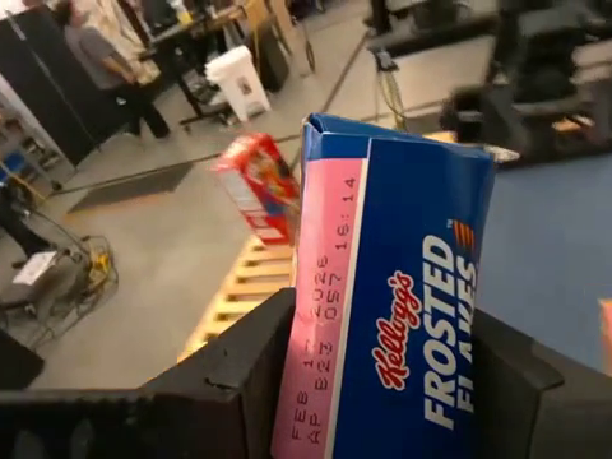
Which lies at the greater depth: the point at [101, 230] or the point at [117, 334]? the point at [101, 230]
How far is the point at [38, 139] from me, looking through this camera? about 5.05 m
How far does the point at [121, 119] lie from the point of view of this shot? about 5.43 m
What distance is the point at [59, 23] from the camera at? about 4.21 m
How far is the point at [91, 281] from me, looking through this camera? about 2.94 m
